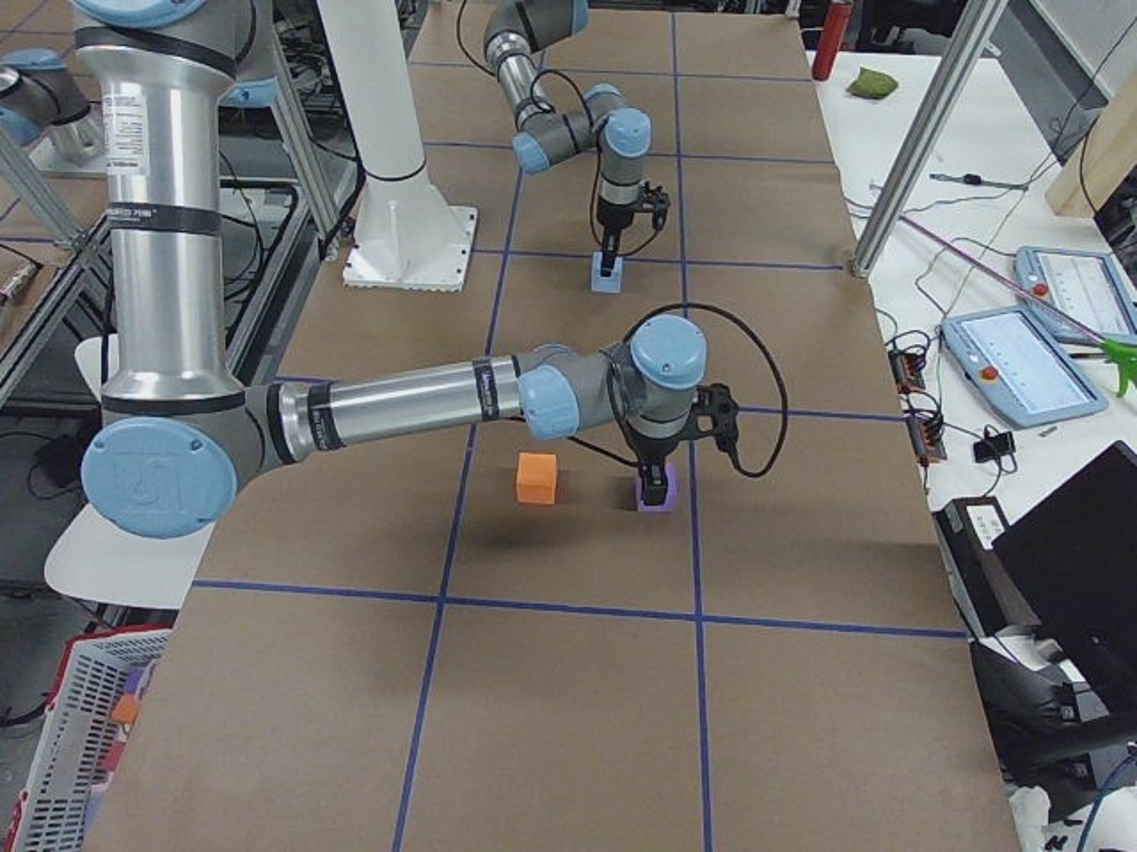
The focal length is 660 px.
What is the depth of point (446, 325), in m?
1.351
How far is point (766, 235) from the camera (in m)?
1.516
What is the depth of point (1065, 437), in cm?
131.6
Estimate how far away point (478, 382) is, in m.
0.761
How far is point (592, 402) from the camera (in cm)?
65.4
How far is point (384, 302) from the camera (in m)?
1.388
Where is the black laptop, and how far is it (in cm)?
(1073, 556), 86.5 cm
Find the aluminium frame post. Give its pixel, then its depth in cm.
(972, 41), 101.9 cm
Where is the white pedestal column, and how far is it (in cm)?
(405, 233), 136.4 cm
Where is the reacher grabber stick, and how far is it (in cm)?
(1123, 352), 134.6 cm
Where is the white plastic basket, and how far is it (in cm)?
(64, 778), 149.1 cm
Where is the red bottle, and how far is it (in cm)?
(832, 38), 198.6 cm
